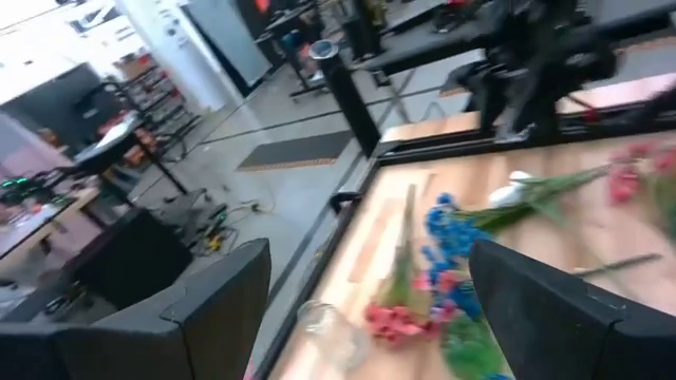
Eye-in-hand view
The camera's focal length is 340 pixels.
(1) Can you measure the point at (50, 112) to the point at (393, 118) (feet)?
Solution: Approx. 8.5 feet.
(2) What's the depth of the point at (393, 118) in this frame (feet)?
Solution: Approx. 9.7 feet.
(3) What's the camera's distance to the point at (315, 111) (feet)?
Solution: Approx. 13.0 feet.
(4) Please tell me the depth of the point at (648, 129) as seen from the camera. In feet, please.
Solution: Approx. 1.8 feet.
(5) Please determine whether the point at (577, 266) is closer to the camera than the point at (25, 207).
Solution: Yes.
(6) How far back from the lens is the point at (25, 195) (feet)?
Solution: Approx. 7.8 feet.
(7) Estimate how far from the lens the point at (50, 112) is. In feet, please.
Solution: Approx. 8.0 feet.
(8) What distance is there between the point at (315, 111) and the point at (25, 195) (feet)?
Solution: Approx. 8.8 feet.
